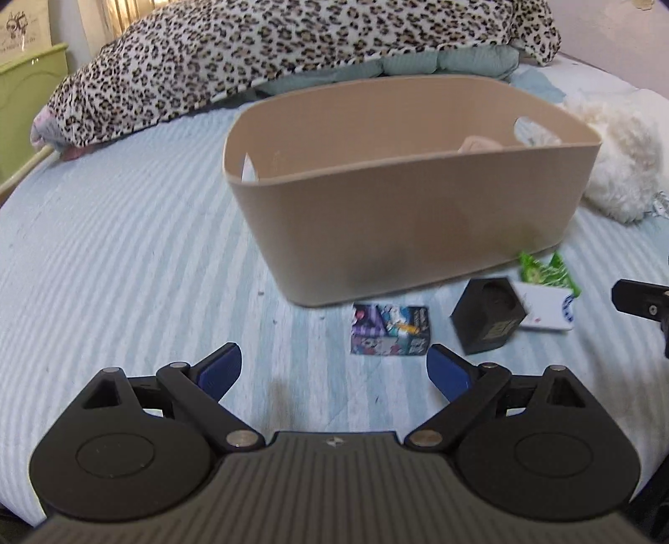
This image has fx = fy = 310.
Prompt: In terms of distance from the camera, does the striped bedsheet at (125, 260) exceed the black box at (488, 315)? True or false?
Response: True.

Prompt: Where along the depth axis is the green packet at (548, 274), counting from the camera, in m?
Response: 0.210

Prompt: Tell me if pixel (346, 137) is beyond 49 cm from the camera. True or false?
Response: False.

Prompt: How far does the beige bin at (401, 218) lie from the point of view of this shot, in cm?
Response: 17.3

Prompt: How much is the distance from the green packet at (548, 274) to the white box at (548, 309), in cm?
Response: 3.5

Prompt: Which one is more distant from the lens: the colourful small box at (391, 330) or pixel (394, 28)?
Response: pixel (394, 28)

